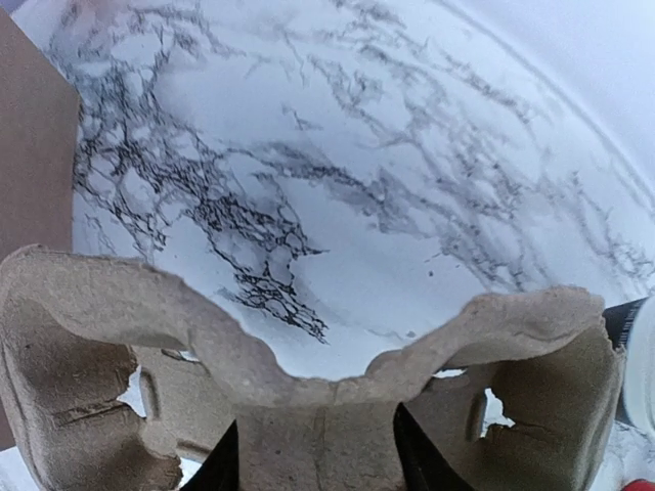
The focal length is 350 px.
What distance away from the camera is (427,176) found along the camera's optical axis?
0.245 meters

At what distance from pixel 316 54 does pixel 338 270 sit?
17.8cm

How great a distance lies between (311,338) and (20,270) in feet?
0.570

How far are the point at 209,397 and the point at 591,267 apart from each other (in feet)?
0.994

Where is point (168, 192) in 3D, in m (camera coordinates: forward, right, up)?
(0.228, -0.105, 0.035)

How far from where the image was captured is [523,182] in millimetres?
251

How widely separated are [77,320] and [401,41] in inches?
12.38

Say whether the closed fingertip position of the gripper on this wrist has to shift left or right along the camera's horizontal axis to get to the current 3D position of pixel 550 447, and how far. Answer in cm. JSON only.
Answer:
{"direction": "right", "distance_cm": 7.7}

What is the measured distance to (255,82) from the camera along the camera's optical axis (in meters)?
0.253

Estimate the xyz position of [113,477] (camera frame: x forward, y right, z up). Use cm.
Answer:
(8.9, -7.1, -8.1)

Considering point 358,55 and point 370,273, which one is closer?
point 370,273

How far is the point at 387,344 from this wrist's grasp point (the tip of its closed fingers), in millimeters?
130

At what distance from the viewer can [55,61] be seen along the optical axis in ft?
0.823

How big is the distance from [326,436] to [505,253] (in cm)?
22.3

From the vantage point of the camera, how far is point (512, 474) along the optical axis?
0.097 m

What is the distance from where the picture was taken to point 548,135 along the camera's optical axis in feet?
0.870

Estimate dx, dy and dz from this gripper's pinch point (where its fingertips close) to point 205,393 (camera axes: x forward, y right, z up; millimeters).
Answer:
(0, -35, 8)

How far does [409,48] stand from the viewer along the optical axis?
27.3 centimetres

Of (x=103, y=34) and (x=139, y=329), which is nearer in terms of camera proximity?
(x=139, y=329)

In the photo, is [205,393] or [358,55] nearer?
[205,393]

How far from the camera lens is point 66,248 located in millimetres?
207

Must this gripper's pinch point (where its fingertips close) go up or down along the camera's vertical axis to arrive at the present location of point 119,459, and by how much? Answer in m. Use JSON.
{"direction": "down", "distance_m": 0.024}

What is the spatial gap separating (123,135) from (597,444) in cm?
32.7

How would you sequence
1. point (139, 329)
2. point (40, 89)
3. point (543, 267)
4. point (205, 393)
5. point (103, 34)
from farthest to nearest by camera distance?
point (103, 34), point (543, 267), point (40, 89), point (205, 393), point (139, 329)

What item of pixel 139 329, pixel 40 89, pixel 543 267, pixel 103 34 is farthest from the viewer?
pixel 103 34

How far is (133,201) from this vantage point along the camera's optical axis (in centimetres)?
22.5

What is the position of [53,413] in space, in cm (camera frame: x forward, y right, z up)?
(7.9, -8.2, -5.3)
